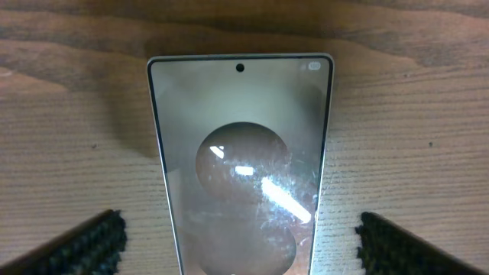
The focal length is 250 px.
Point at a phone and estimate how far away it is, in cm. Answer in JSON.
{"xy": [241, 103], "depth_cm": 11.1}
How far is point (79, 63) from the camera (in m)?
0.107
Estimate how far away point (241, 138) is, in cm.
11.8
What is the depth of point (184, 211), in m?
0.137
